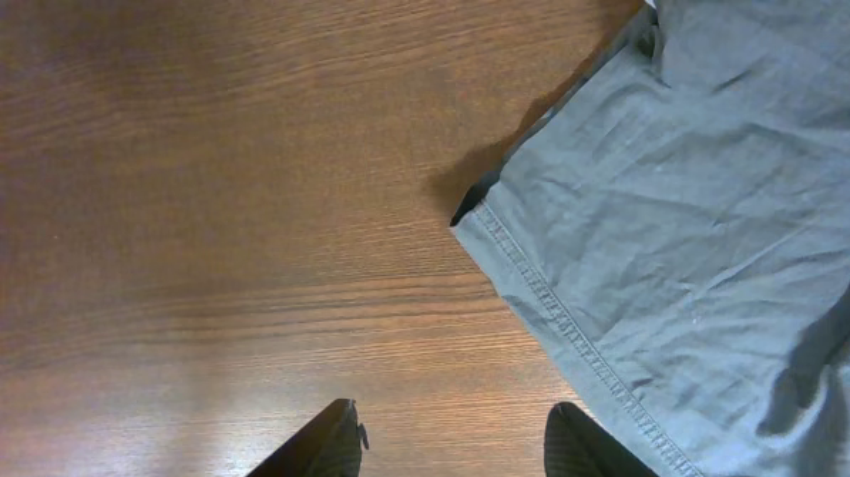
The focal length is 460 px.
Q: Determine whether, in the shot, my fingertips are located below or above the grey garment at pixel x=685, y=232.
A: Below.
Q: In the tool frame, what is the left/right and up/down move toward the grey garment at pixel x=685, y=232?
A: Right: 14.8 centimeters / down: 3.8 centimeters.
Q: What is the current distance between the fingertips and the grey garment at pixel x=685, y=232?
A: Roughly 25.4 centimeters.
